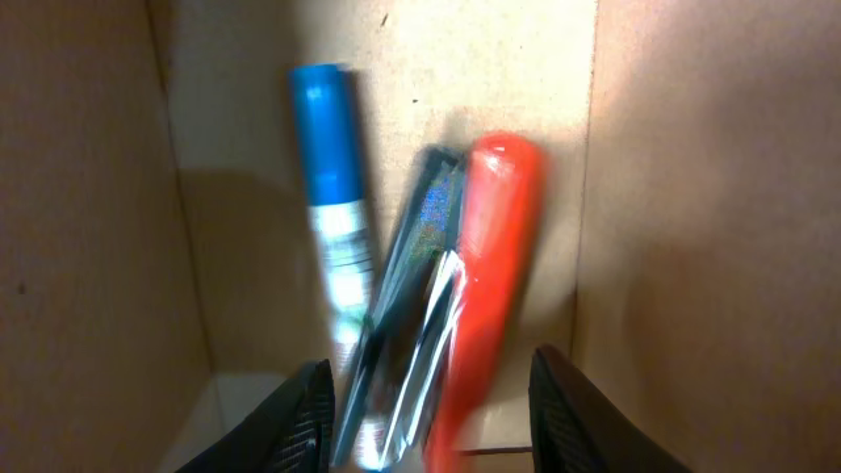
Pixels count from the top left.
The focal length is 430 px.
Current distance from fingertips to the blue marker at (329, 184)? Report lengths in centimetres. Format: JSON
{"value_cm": 6.2}

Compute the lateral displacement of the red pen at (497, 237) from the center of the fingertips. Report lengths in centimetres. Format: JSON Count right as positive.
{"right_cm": 2.3}

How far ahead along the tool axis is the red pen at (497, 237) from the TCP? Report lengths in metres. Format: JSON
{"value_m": 0.041}

